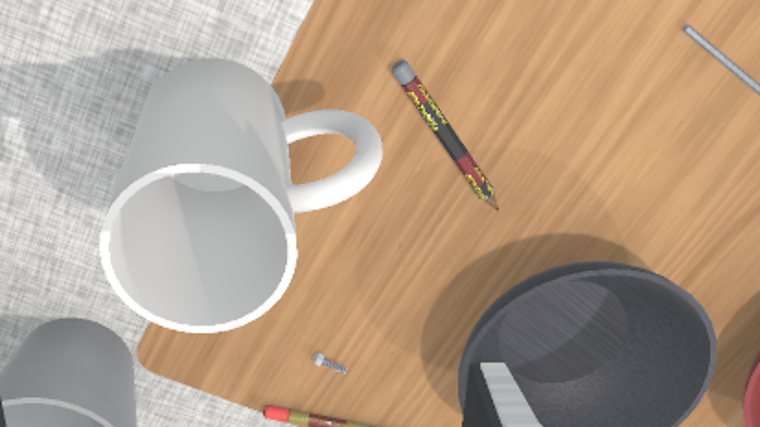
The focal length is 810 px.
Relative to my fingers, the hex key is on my right.
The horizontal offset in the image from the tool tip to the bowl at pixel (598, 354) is 7.2 in to the right.
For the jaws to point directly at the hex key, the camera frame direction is up.
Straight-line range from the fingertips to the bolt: 10.0 in.
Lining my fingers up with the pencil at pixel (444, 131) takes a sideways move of 3.4 in to the right.
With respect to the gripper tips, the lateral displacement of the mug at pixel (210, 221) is 0.7 in to the left.
